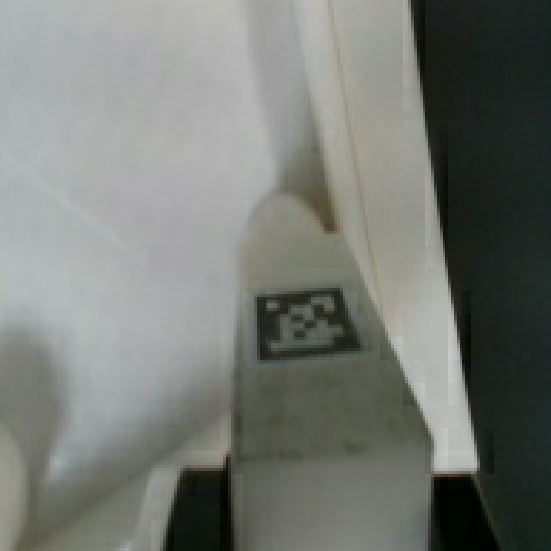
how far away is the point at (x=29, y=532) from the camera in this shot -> around 170 millimetres
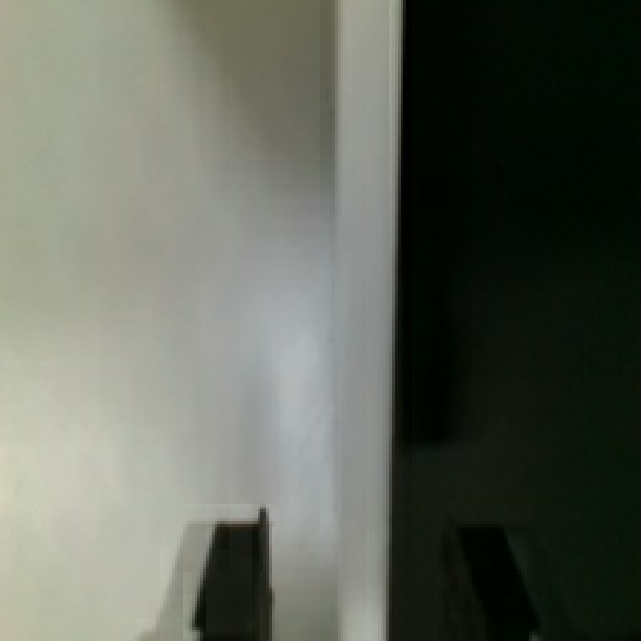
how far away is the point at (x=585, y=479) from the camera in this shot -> around 106 millimetres
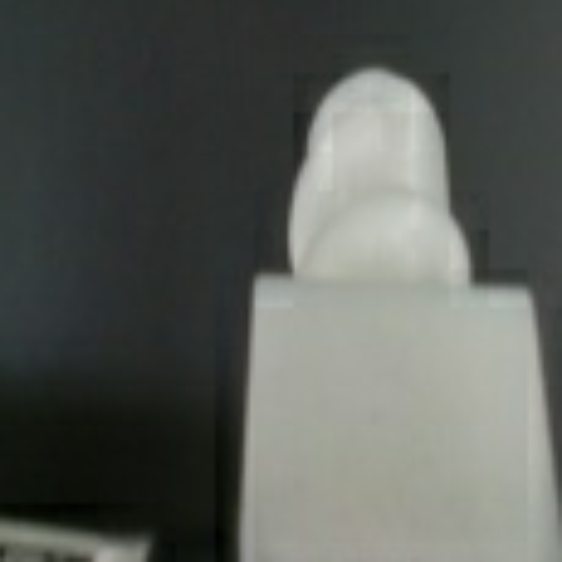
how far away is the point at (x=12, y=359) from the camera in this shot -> around 177 millimetres
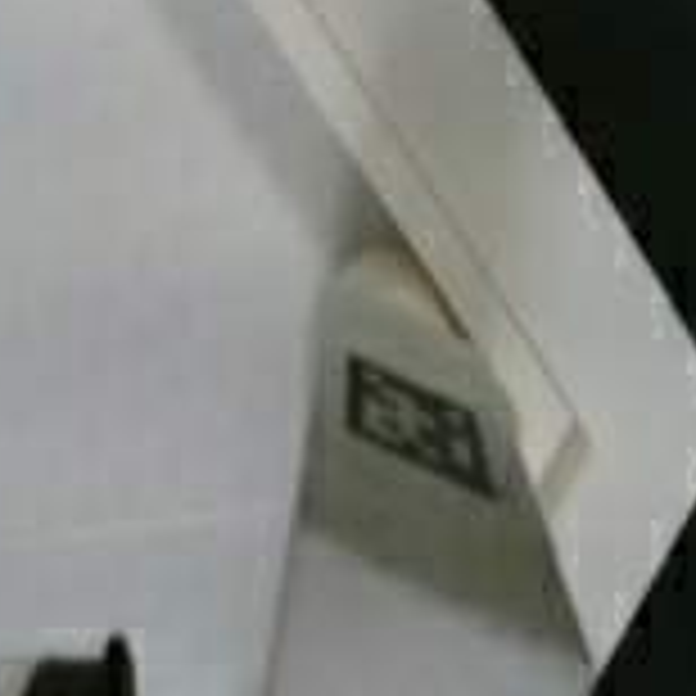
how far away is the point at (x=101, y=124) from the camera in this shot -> around 156 millimetres
